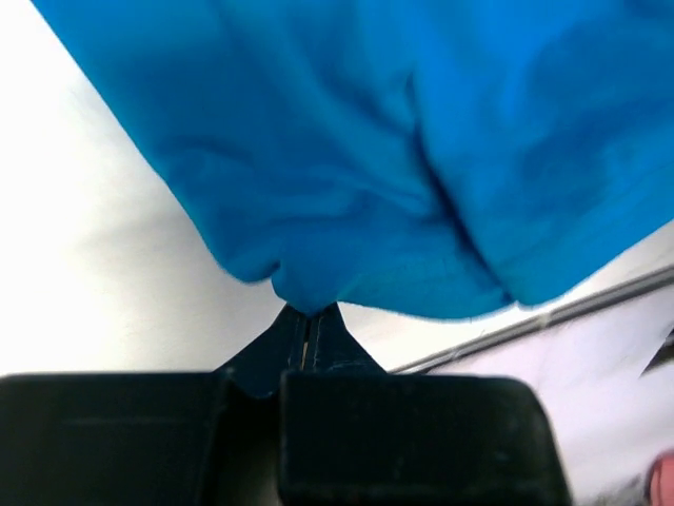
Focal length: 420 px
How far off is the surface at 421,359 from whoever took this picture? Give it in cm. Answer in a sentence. The surface at 421,359 sits 25.3cm from the camera.
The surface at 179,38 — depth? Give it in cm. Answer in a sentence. The estimated depth of the surface at 179,38 from the camera is 12.0cm.
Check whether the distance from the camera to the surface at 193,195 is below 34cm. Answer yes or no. yes
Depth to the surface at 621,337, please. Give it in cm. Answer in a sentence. Seen from the camera, the surface at 621,337 lies at a depth of 30.5cm.
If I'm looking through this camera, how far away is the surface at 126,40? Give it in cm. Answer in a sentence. Seen from the camera, the surface at 126,40 lies at a depth of 11.6cm.
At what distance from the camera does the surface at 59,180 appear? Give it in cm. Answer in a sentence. The distance between the lens and the surface at 59,180 is 13.8cm.
